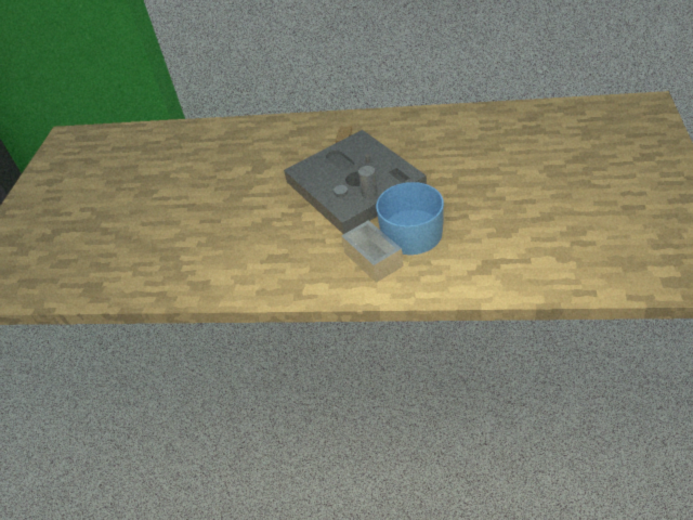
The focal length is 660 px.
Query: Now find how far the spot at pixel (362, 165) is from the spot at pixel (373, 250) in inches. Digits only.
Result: 8.1
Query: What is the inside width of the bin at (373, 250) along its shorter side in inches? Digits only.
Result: 1.7
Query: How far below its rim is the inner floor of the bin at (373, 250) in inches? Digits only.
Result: 1.3
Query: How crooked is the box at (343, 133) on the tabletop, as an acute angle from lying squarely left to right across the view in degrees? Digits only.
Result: 80
